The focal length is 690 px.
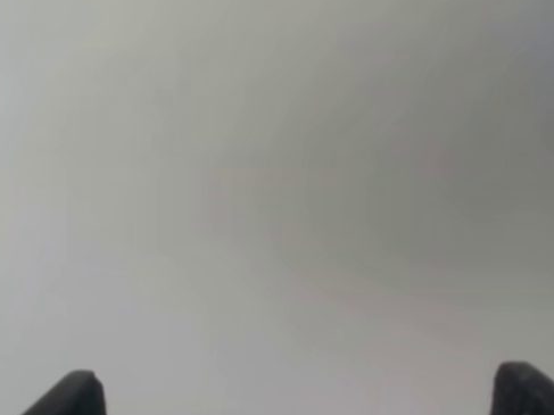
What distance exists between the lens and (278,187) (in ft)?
0.600

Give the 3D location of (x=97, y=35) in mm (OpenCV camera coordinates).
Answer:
(-42, -40, 163)

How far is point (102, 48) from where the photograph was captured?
0.539ft

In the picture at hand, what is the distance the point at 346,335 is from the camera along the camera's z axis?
0.659ft

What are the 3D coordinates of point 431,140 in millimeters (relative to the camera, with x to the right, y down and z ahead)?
(41, -18, 187)

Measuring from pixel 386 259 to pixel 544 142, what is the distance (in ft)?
0.176

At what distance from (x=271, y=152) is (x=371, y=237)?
38 mm

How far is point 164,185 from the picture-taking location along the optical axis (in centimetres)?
17.8

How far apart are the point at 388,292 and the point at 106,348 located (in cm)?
8.1

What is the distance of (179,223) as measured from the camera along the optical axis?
0.181 meters

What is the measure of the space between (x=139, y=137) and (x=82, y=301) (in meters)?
0.047

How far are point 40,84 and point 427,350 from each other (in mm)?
131

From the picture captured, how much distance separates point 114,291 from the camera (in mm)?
184

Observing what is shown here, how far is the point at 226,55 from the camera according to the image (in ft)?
0.558

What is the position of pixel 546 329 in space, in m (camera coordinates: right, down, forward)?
(0.082, 0.037, 0.213)

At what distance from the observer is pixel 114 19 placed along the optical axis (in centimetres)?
16.3

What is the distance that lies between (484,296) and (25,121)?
13.6 cm

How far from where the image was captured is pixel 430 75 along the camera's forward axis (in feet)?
0.595
